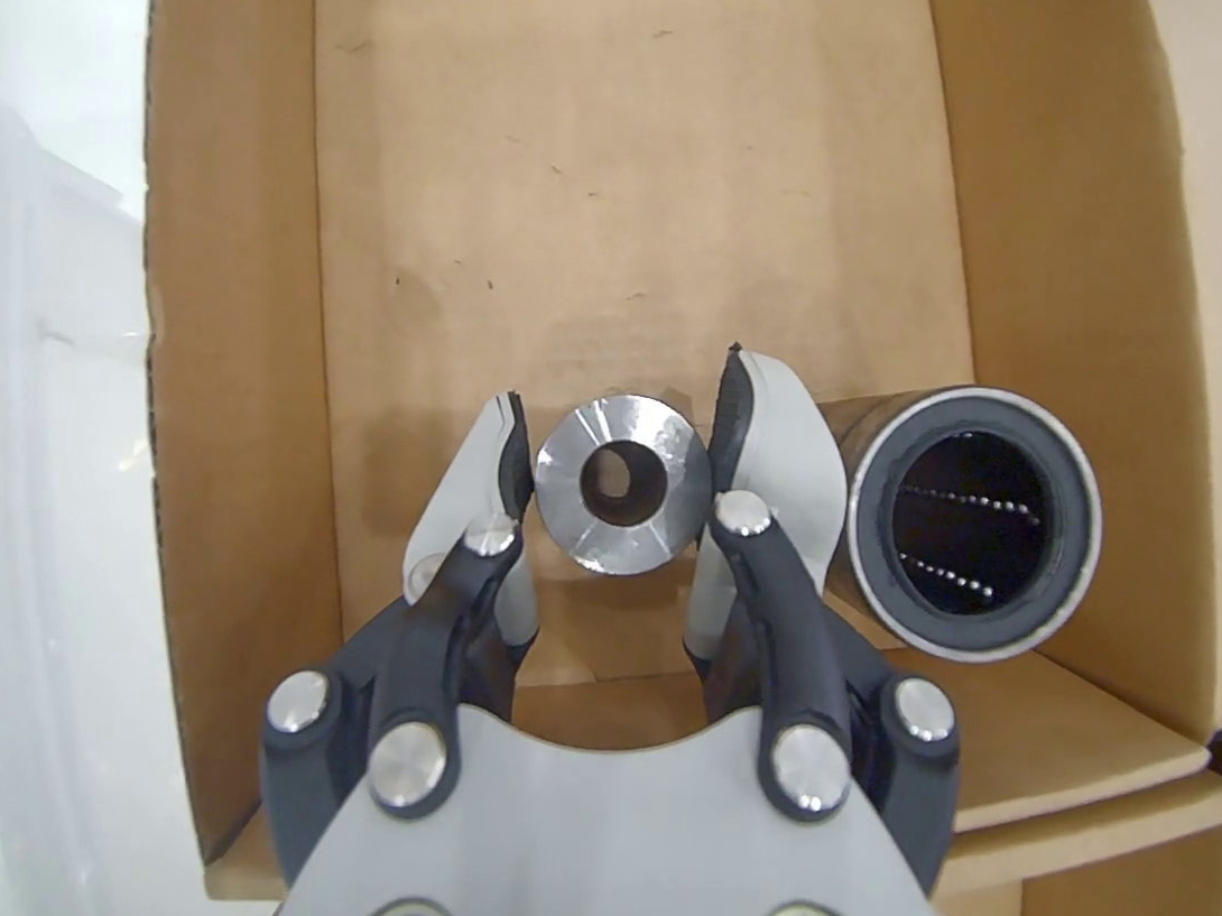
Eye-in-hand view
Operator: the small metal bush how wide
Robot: That'd be about 36 mm.
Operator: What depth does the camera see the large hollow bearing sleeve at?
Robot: 115 mm, roughly.
